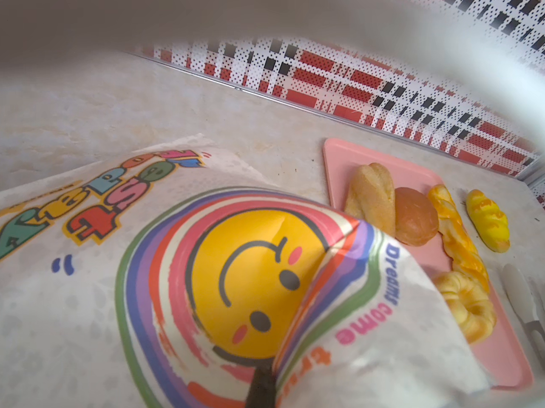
### To bring the round brown bun over to the pink tray at (498, 351), does the robot need to move it down or up in the image?
down

### How do I get the pink tray at (498, 351) to the location of the yellow bread at (470, 305)? Answer in camera directions: left/right, up/down, forward/back.
0.06 m to the left, then 0.07 m up, then 0.02 m back

### In the picture, would the round brown bun be moved right or left to get to the pink tray at (498, 351)?
right

### The yellow loaf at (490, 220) doesn't move. Which direction in the frame, up or down, does the pink tray at (498, 351) have to travel to reach it?
up

### right or left: to end up in the horizontal centre of the frame, which way does the yellow loaf move?
left

